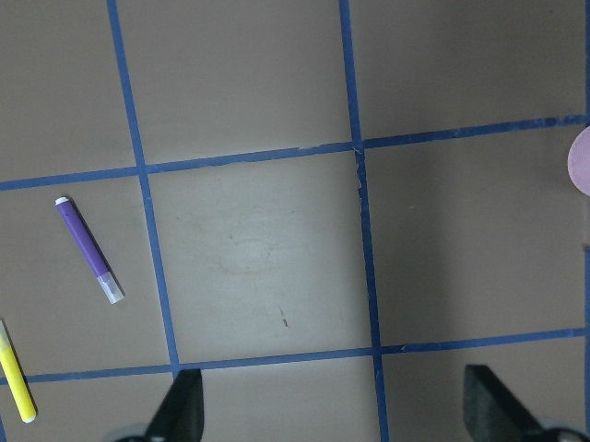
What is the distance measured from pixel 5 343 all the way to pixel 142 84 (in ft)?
1.167

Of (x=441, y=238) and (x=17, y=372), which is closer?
(x=441, y=238)

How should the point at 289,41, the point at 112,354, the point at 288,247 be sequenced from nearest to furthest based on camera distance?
the point at 289,41
the point at 288,247
the point at 112,354

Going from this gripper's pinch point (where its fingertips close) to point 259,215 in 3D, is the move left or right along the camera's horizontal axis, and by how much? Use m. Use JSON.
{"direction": "left", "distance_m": 0.055}

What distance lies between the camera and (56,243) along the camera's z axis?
0.498 metres

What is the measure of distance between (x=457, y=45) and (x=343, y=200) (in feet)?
0.648

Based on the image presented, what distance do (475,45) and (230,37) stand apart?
0.833 ft

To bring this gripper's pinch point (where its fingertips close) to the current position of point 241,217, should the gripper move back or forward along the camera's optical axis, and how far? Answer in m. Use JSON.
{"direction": "forward", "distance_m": 0.322}

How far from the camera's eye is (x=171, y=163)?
18.71 inches

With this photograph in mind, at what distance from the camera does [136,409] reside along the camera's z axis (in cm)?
53.2

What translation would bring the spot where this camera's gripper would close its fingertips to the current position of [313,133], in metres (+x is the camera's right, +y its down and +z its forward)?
(0.005, -0.154, 0.302)

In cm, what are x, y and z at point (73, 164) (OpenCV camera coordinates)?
(-25.2, -6.6, 48.1)

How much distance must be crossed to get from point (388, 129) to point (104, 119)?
0.310 metres

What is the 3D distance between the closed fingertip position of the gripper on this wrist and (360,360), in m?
0.366

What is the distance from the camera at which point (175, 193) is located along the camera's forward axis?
481mm

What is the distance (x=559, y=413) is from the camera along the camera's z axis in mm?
504

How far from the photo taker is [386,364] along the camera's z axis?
504 mm

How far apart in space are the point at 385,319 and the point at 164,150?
316 mm

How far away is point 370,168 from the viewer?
0.465 meters

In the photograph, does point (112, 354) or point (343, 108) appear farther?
point (112, 354)

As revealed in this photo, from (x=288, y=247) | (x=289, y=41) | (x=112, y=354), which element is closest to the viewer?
(x=289, y=41)

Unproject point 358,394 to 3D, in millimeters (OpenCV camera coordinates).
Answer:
(73, 206, 513)

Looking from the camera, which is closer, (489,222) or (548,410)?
(489,222)

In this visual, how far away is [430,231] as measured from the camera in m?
0.474

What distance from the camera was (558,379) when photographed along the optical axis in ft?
1.631

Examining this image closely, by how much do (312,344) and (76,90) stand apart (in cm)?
38.9

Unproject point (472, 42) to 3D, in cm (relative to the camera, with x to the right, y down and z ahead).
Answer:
(18.0, -18.5, 43.8)
